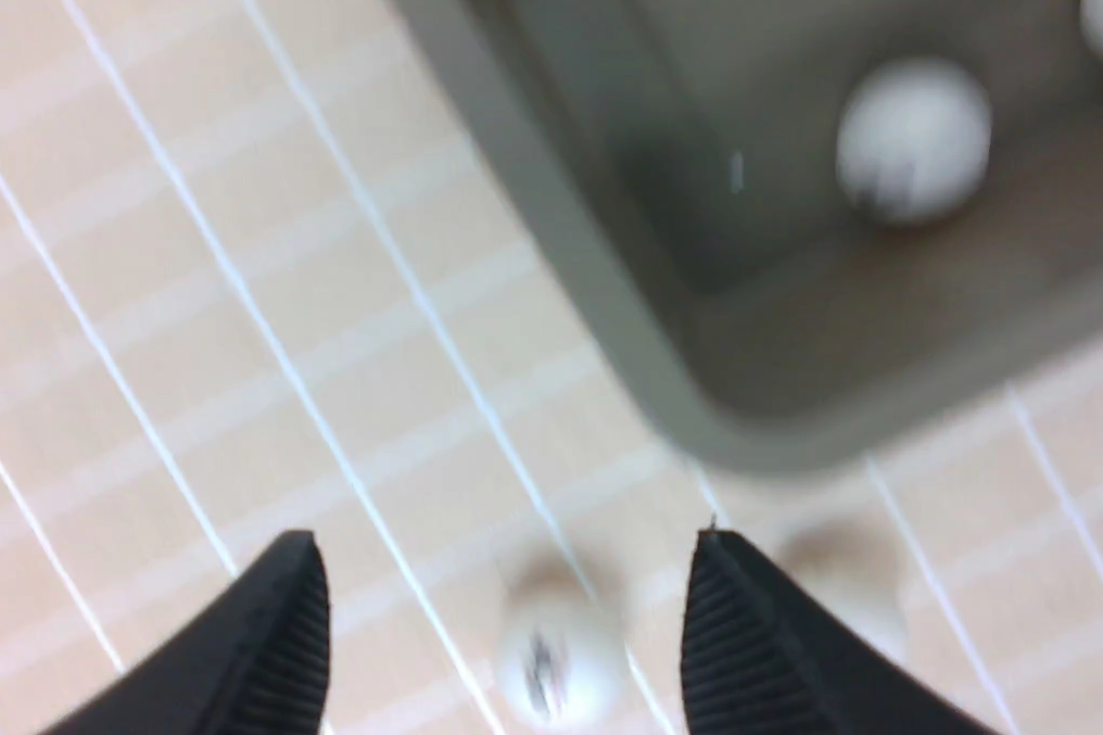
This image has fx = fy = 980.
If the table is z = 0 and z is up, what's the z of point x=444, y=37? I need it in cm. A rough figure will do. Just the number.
10
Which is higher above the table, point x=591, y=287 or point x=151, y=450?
point x=591, y=287
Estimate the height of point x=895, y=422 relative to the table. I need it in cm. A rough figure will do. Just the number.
9
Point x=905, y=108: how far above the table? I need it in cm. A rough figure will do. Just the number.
2
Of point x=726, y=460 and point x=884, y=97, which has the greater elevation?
point x=726, y=460
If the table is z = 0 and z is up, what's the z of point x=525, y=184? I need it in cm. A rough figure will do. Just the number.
10
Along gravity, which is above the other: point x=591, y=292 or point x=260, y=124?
point x=591, y=292
